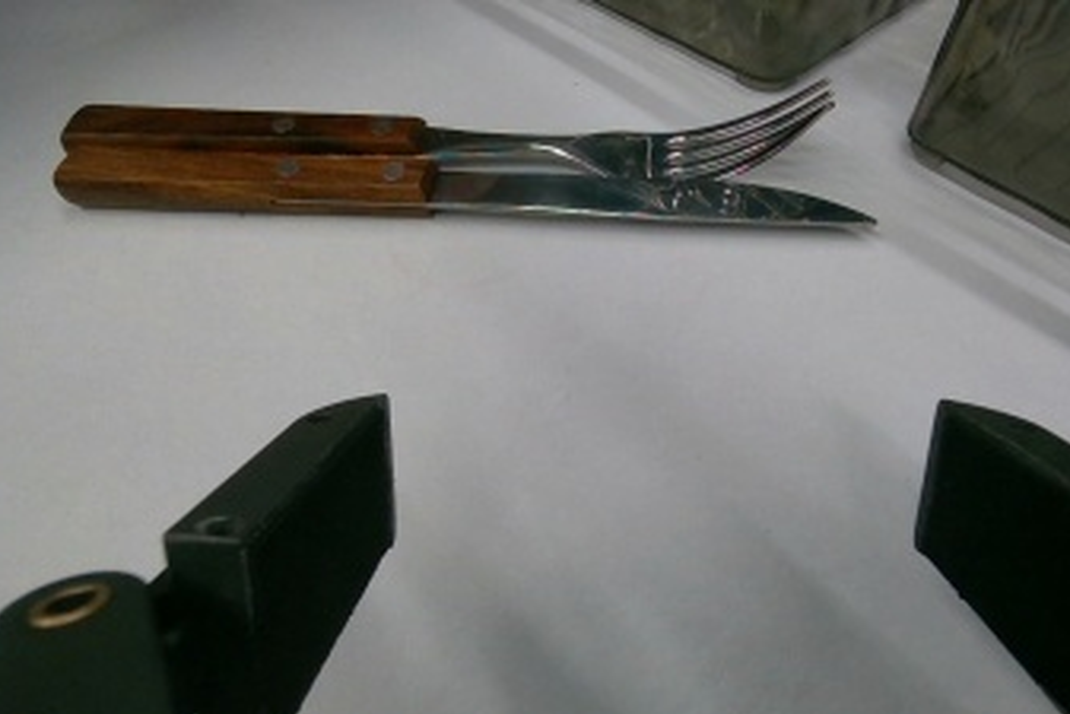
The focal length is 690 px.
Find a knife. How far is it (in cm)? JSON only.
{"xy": [109, 179], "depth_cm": 17.1}
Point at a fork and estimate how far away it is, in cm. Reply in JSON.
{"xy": [712, 150], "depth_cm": 17.9}
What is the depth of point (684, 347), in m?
0.147
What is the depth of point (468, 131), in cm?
18.3
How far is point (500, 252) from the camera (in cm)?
16.6
